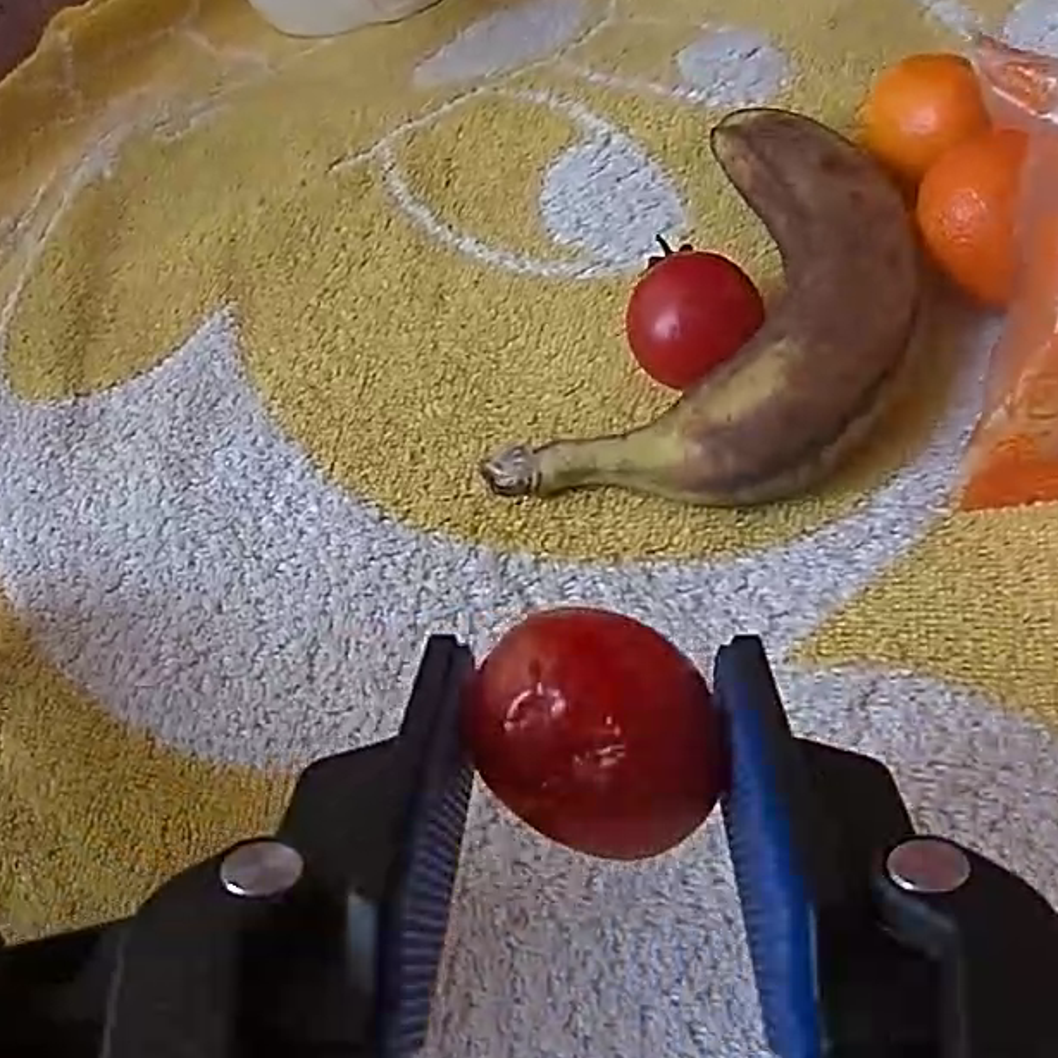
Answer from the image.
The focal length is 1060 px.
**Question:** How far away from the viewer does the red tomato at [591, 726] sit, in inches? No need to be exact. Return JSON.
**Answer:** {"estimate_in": 4}

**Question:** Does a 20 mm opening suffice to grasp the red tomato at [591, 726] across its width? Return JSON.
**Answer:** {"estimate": false}

